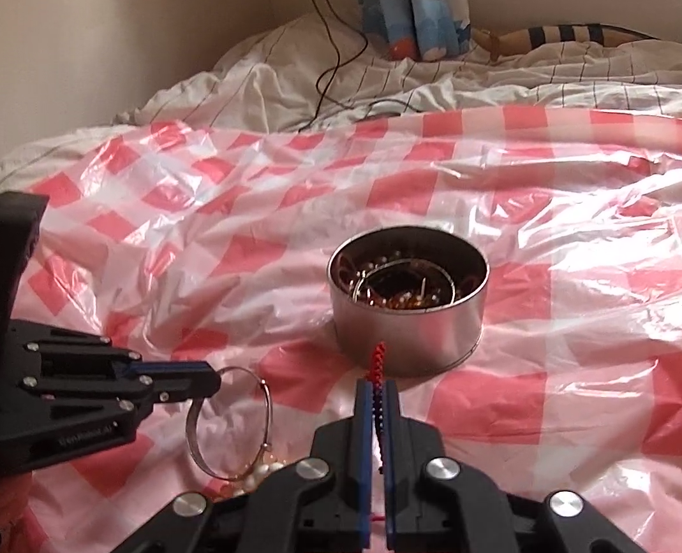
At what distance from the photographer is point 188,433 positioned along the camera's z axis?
8.71 inches

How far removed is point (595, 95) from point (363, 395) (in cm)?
62.5

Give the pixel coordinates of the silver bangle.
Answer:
(229, 422)

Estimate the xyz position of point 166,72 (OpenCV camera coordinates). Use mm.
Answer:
(-434, -498, 799)

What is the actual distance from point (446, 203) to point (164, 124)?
18.53 inches

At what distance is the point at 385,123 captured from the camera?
0.549m

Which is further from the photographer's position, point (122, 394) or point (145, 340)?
point (145, 340)

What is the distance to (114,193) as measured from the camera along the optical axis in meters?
0.439

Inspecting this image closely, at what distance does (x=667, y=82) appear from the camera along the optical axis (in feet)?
1.572

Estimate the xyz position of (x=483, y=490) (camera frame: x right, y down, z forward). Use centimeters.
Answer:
(2.8, 4.3, 6.7)

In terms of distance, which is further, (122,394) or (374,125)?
(374,125)

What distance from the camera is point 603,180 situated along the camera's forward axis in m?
0.316

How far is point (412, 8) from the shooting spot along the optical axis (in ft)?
2.276

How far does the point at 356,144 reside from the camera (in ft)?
1.728

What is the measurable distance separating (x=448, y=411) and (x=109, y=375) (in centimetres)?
18.4

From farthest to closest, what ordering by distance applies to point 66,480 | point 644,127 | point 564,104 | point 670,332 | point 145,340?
1. point 564,104
2. point 644,127
3. point 145,340
4. point 66,480
5. point 670,332

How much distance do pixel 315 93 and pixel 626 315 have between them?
0.736 metres

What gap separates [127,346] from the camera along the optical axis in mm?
312
